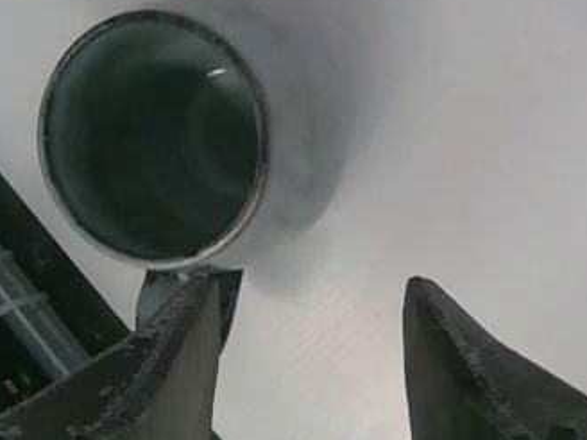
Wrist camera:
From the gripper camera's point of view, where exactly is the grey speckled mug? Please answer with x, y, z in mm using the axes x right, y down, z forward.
(-54, -19, 317)
